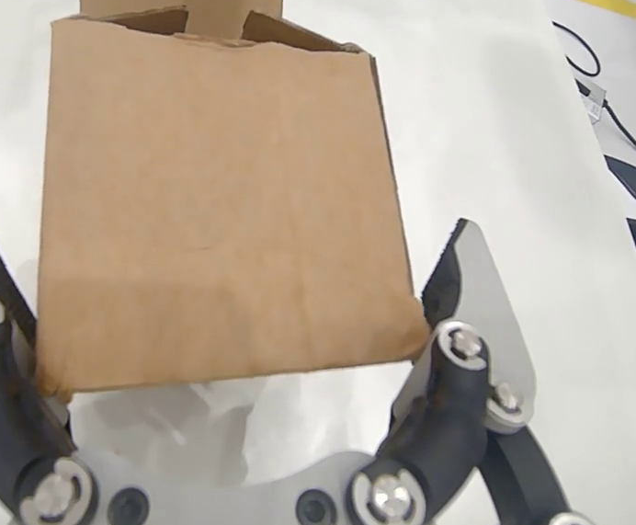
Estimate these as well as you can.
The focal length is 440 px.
Input: What is the true 3D distance from the spot at (x=393, y=145) to the spot at (x=116, y=243)? Roughly is fine.
Output: 18 cm
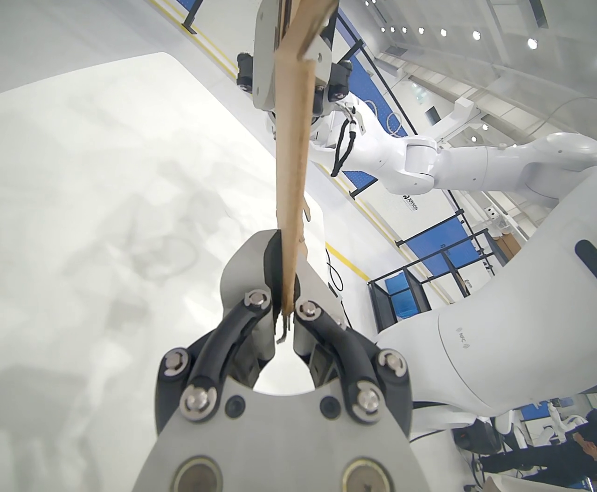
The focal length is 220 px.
Input: What is the true 3D distance from the spot at (x=322, y=347) to the spot at (x=319, y=246)? Roughly is fine.
Output: 55 cm
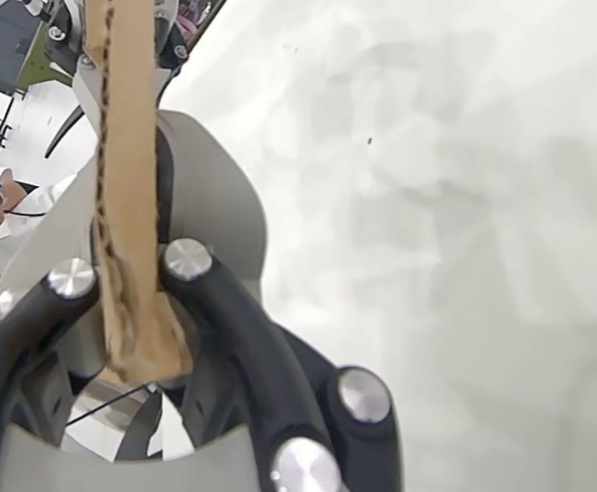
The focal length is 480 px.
Input: What is the true 3D distance from the spot at (x=521, y=487) to the spot at (x=307, y=5)? Roughly is fine.
Output: 38 cm
